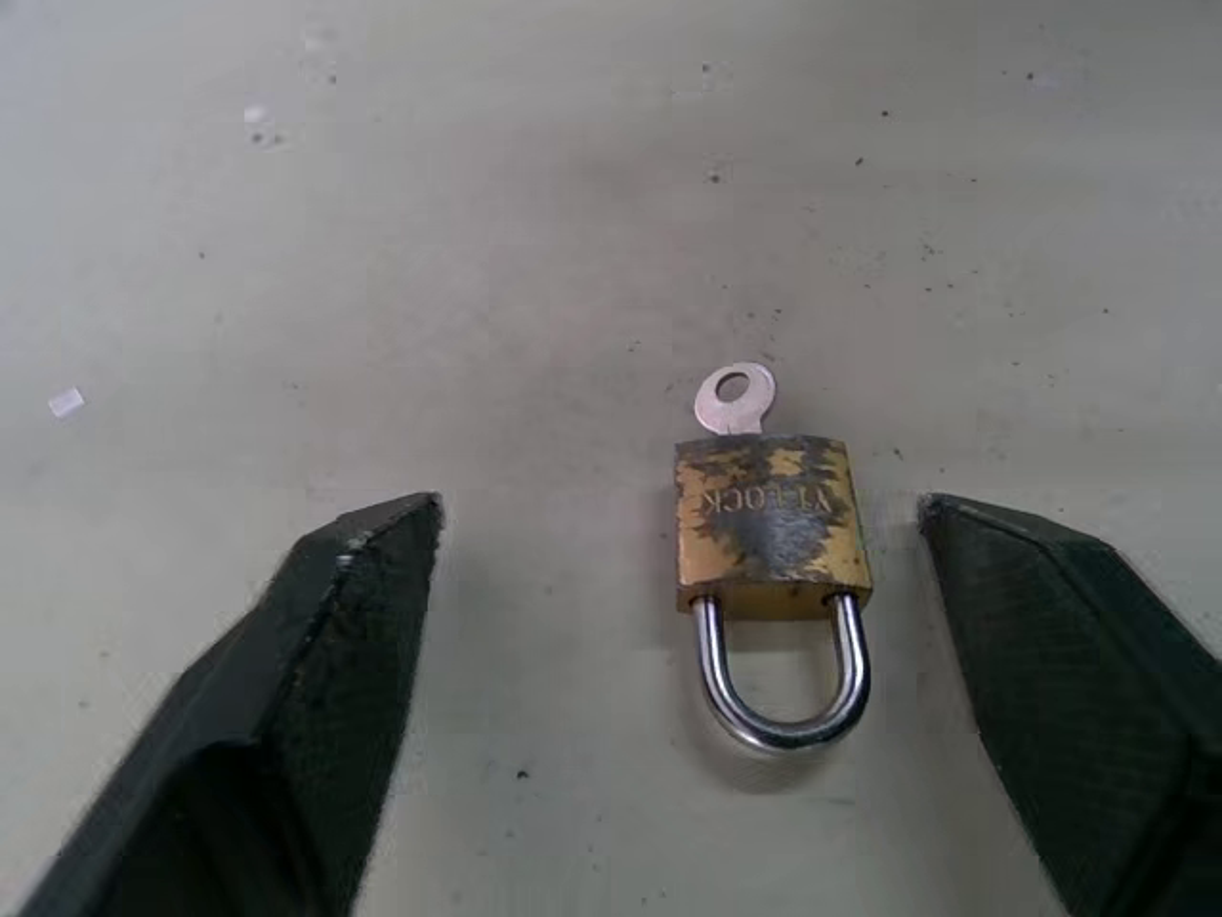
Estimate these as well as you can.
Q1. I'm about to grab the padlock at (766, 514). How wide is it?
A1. 2.3 cm

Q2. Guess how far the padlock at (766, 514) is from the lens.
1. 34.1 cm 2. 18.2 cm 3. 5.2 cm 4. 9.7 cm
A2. 4. 9.7 cm

